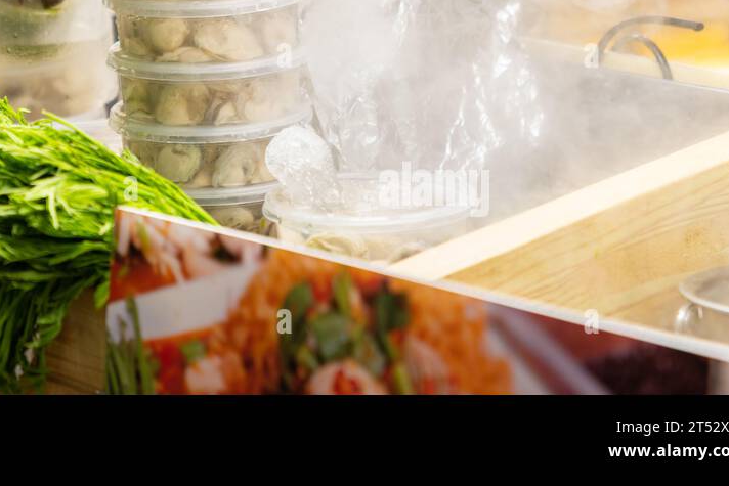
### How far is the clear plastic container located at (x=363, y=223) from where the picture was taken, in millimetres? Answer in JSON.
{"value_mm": 1041}

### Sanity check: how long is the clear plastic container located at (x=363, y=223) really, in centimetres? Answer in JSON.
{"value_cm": 10.3}

